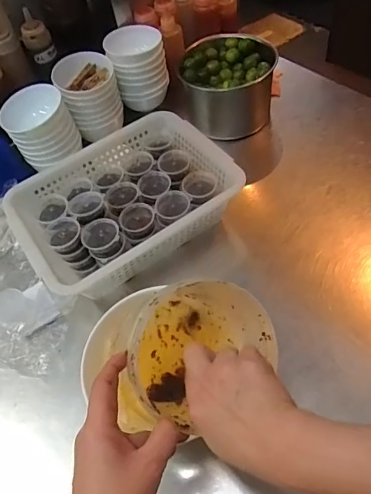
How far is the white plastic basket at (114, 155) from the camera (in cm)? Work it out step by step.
Edges: (28, 261), (223, 150)
Actual size ≈ 34.7 cm
Size in pixels = √((223 − 28)² + (261 − 150)²) = 224 px
Focal length ≈ 420 px
Depth = focal length × actual size ÷ size in pixels = 420 × 34.7 ÷ 224 = 65.1 cm
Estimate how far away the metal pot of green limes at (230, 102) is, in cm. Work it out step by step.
Edges: (229, 33), (229, 140)
Actual size ≈ 20.0 cm
Size in pixels = 140 − 33 = 107 px
Depth = focal length × actual size ÷ size in pixels = 420 × 20.0 ÷ 107 = 78.5 cm
